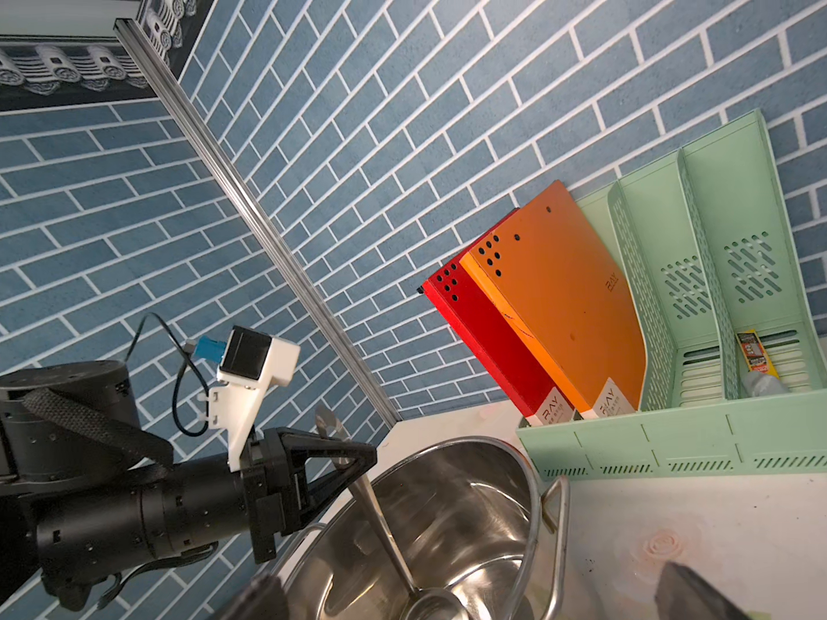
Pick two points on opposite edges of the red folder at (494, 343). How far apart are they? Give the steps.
Real span ≈ 22.2 cm
Edges: (450, 261), (538, 425)
Span in pixels = sqrt((538 - 450)^2 + (425 - 261)^2) = 186 px
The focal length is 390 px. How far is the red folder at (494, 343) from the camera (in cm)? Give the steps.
Depth = focal length * real span / span in pixels = 390 * 22.2 / 186 = 46.5 cm
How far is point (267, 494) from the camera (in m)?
0.261
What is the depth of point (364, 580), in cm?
41.4
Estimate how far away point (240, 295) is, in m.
0.848
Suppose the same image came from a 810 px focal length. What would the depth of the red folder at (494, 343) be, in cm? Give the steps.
Depth = focal length * real span / span in pixels = 810 * 22.2 / 186 = 96.7 cm
